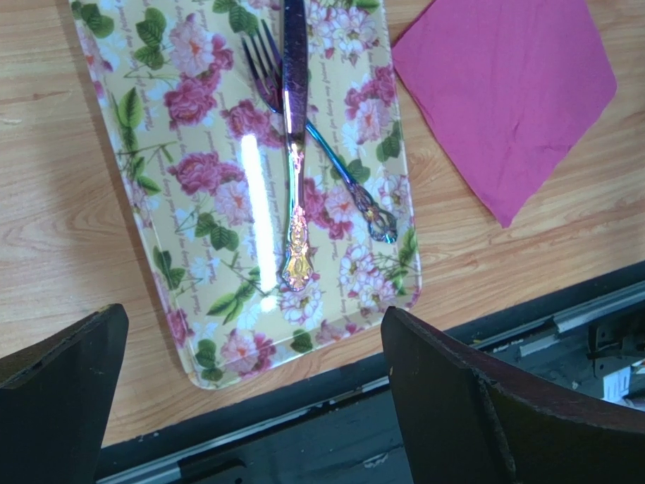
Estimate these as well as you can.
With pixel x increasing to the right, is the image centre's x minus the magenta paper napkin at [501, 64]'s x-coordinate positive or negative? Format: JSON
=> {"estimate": "negative"}
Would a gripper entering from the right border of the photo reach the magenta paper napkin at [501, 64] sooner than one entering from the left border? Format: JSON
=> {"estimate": "yes"}
